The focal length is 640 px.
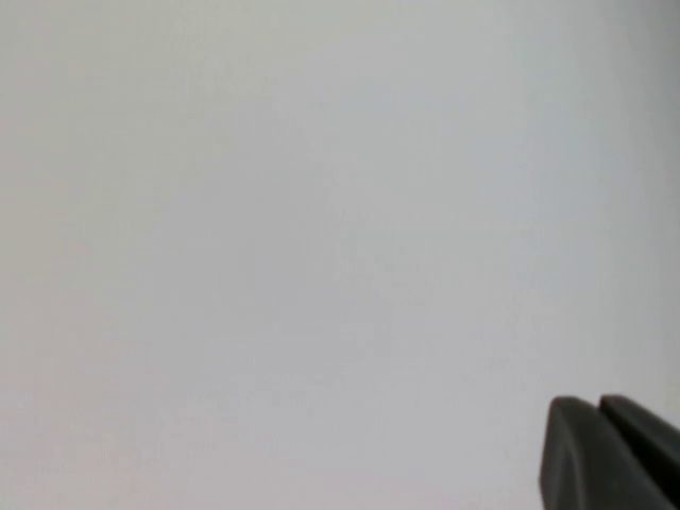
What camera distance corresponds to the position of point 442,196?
45.2 centimetres

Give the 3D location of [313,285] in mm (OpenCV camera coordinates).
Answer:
(-17, 11, 449)

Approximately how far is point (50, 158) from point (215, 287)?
14.2 cm

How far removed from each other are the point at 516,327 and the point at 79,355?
30.2 centimetres

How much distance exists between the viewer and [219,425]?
1.462 ft

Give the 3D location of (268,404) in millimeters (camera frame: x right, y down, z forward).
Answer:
(-48, 94, 447)

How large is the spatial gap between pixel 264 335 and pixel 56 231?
0.158m

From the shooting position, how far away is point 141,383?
44.4cm

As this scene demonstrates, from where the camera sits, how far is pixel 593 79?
456 mm

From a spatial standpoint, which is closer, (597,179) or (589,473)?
(589,473)

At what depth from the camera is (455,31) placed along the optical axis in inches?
17.83

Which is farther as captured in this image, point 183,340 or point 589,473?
point 183,340

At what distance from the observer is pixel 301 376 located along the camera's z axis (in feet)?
1.470

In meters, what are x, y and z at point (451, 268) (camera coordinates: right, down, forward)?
(0.080, -0.001, 0.452)

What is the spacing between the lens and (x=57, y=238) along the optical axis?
444 mm

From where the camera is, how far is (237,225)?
44.8 cm

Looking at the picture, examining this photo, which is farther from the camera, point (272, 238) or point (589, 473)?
point (272, 238)

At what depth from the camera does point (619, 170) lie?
1.494ft

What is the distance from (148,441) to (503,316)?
260mm

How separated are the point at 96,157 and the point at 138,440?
0.196 meters

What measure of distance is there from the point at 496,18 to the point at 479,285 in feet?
0.613
